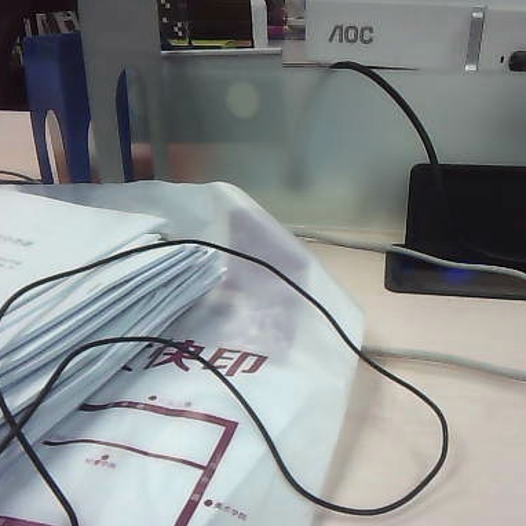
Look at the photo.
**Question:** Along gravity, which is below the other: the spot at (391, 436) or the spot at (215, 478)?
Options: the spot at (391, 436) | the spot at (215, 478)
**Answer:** the spot at (391, 436)

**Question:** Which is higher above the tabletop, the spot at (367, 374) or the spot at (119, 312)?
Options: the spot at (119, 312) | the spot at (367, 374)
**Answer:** the spot at (119, 312)

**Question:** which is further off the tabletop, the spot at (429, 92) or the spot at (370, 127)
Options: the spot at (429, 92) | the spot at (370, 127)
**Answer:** the spot at (429, 92)

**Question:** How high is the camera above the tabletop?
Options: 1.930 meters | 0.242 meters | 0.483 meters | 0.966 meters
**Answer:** 0.242 meters

